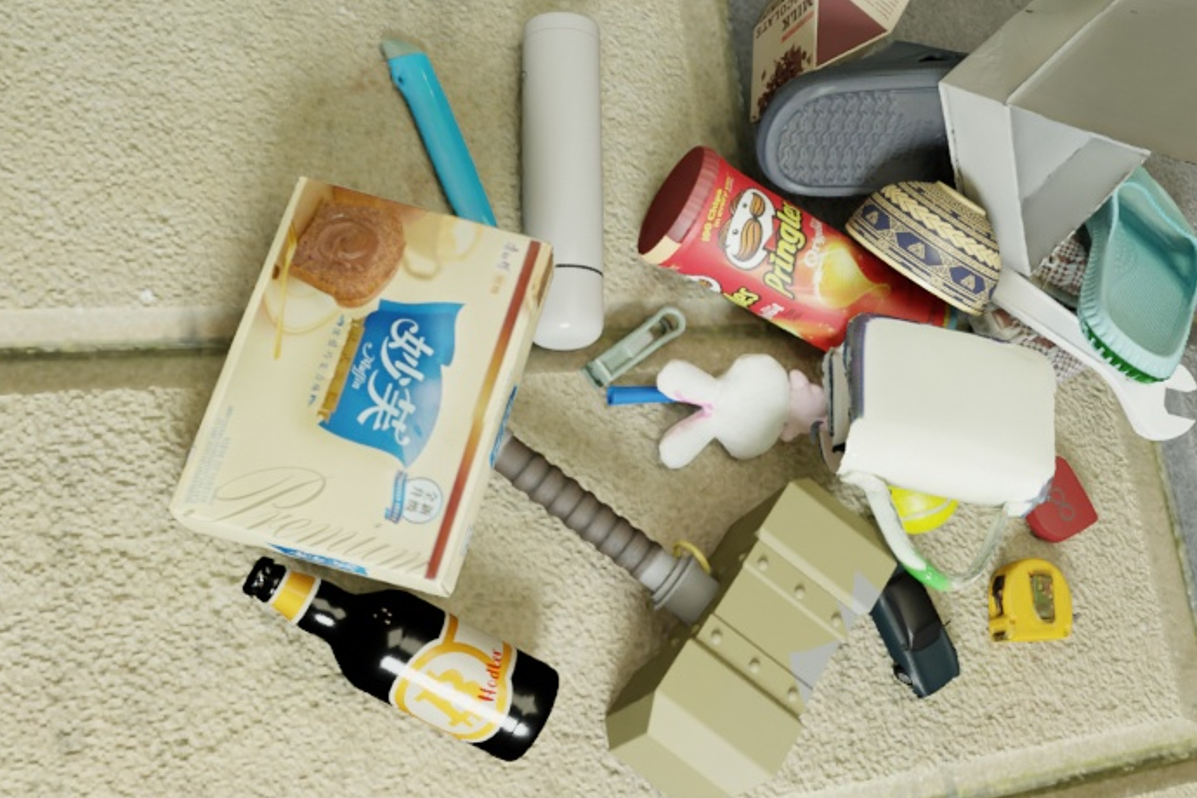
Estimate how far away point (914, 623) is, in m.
1.07
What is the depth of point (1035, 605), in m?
1.13
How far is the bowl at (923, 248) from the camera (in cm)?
109.9
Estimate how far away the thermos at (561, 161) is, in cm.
104.5
